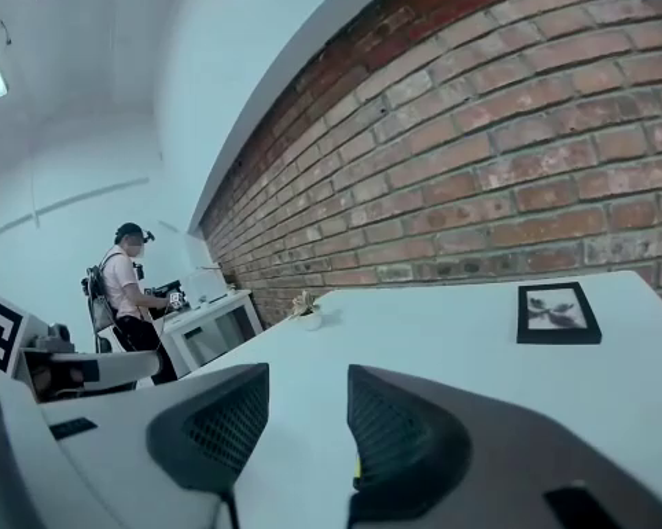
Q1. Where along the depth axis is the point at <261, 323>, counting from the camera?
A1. Close to 141.8 centimetres.

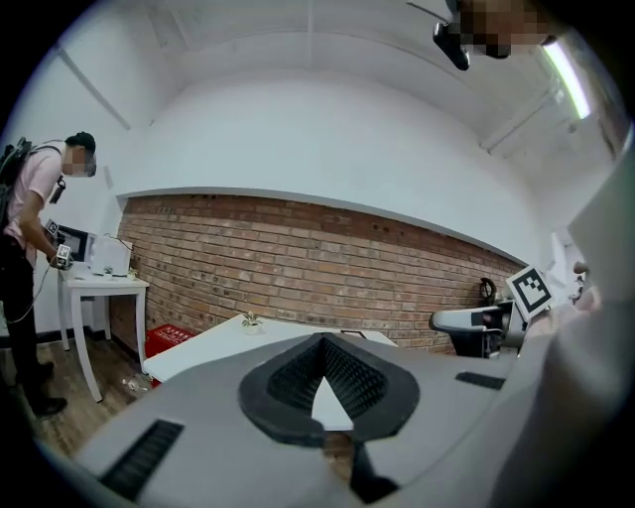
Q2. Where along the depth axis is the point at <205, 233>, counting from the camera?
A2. Close to 81.2 centimetres.

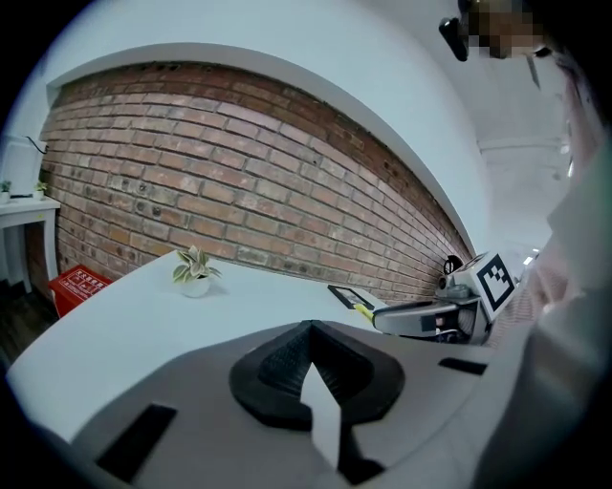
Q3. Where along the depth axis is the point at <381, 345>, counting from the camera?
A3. Close to 6.4 centimetres.

